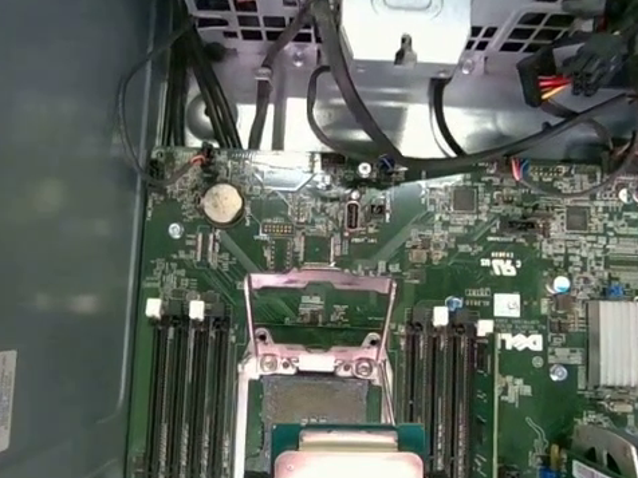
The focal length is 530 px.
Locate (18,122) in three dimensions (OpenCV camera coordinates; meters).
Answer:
(-0.087, -0.034, 0.153)

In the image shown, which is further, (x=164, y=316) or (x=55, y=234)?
(x=164, y=316)

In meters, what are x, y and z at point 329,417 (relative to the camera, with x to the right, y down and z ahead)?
(0.005, 0.087, 0.253)

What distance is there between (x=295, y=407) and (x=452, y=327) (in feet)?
0.28

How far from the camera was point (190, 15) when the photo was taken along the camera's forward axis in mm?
271

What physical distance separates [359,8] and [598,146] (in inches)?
6.75

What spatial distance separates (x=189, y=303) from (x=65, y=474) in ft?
0.29

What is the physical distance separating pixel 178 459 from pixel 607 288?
0.23 m

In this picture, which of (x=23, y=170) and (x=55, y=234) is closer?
(x=23, y=170)

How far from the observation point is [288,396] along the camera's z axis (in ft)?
0.84

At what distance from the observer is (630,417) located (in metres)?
0.26

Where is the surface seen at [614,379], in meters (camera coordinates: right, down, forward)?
(0.140, 0.067, 0.247)

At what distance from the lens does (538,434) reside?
0.837ft

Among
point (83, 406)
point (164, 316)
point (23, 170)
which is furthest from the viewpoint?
point (164, 316)

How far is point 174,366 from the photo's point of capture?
256 mm

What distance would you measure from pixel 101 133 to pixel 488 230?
18.8 cm

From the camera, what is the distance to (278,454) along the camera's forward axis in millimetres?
146

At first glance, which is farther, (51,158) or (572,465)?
(572,465)

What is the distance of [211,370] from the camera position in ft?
0.84

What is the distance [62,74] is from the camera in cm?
17.9

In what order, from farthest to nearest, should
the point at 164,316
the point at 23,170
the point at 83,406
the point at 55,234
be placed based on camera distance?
the point at 164,316, the point at 83,406, the point at 55,234, the point at 23,170

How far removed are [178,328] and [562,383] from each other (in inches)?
7.54

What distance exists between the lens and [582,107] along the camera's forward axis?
0.28 m
